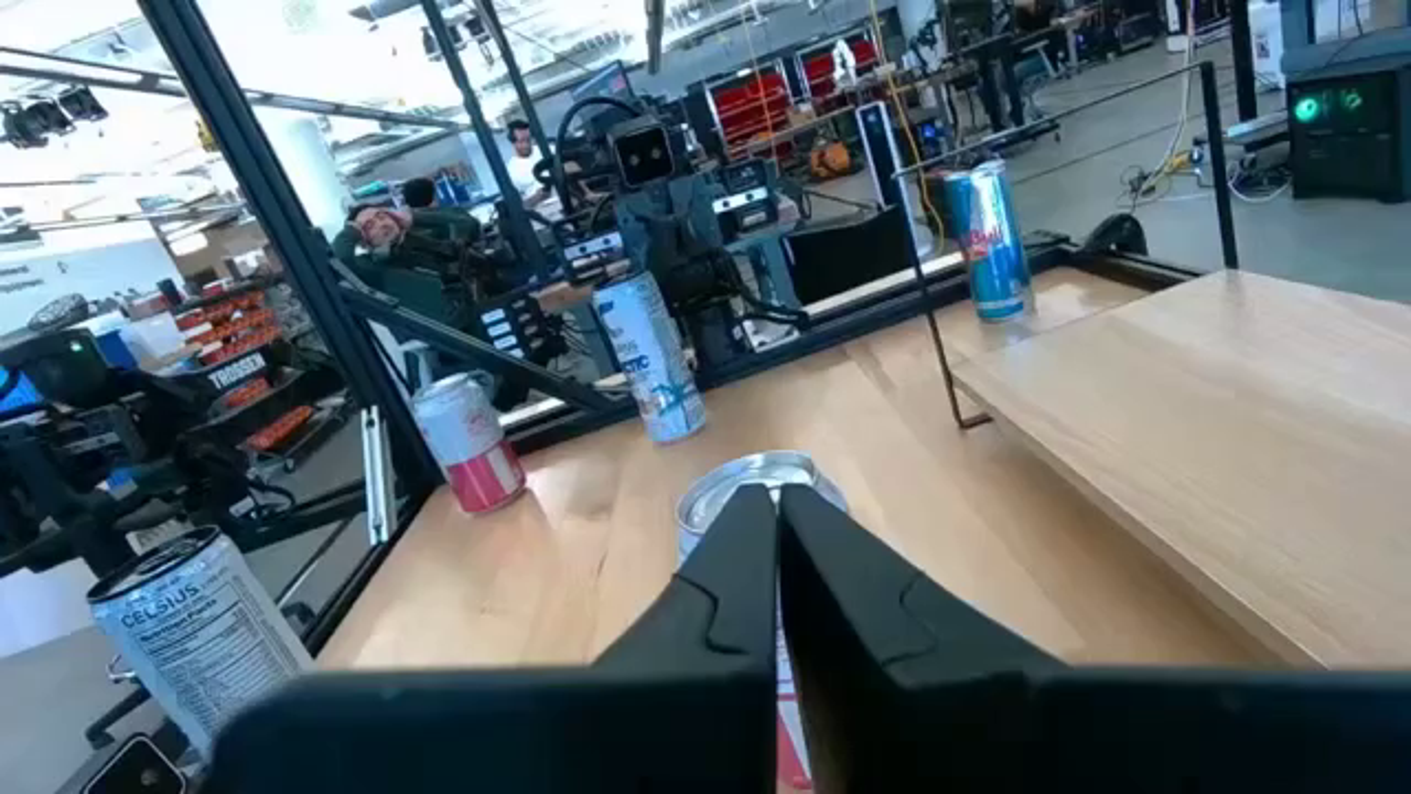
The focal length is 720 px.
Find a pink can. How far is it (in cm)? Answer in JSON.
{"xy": [457, 420], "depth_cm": 65.2}
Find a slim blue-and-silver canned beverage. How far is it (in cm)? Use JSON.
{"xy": [629, 305], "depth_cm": 62.2}
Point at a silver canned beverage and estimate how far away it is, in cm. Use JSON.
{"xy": [192, 625], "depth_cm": 30.8}
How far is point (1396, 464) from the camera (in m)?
0.26
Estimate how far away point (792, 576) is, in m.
0.09
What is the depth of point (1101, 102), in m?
4.00
